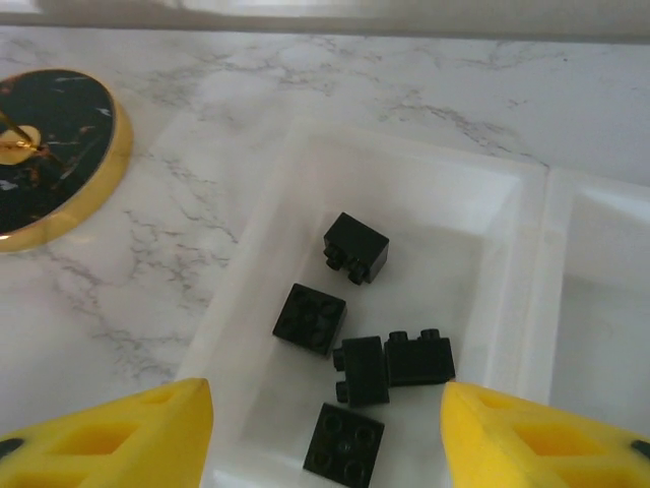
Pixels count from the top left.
Question: how much do we shift the wrist sideways to center the fingers on the white tray at pixel (459, 214)
No need to be exact.
Answer: Right by 71 mm

Question: How far away does the white tray at pixel (459, 214) sit from the point where this was shot? No need to be exact.
Answer: 216 mm

